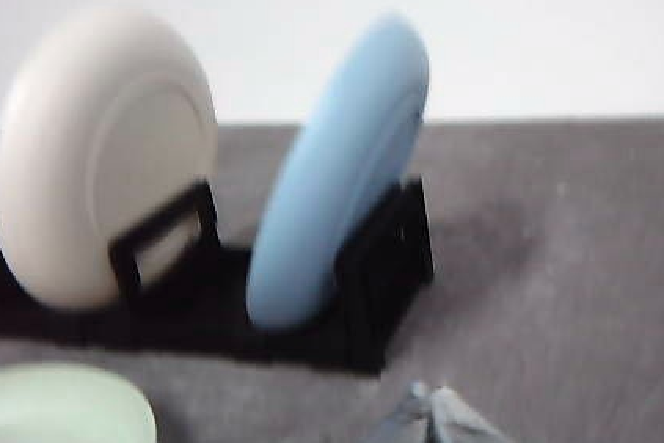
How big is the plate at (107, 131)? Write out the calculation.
Physical size ≈ 16.8 cm
Edge pixels: (7, 263), (179, 36)
Size in the image = √((179 - 7)² + (263 - 36)²) = 285 px
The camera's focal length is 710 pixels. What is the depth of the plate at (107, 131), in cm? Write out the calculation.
Depth = focal length × physical size / size in the image = 710 × 16.8 / 285 = 41.9 cm
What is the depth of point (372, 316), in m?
0.41
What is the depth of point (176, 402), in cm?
41.8
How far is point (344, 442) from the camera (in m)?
0.37
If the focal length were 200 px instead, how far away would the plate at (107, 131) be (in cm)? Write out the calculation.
Depth = focal length × physical size / size in the image = 200 × 16.8 / 285 = 11.8 cm
